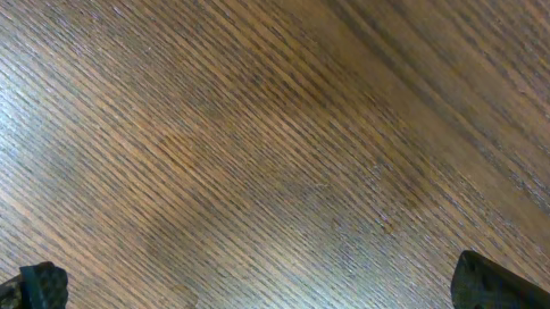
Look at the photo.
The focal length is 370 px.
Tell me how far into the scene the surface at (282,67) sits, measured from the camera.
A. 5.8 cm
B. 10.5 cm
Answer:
B
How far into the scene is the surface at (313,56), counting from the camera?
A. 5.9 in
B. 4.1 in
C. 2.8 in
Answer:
B
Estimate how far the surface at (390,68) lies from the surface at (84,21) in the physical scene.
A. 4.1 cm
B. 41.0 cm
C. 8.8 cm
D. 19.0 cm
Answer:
C
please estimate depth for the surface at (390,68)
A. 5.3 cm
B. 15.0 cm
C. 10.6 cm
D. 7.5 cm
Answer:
C
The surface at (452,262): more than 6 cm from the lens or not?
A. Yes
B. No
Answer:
A
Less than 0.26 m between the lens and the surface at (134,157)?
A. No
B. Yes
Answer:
B
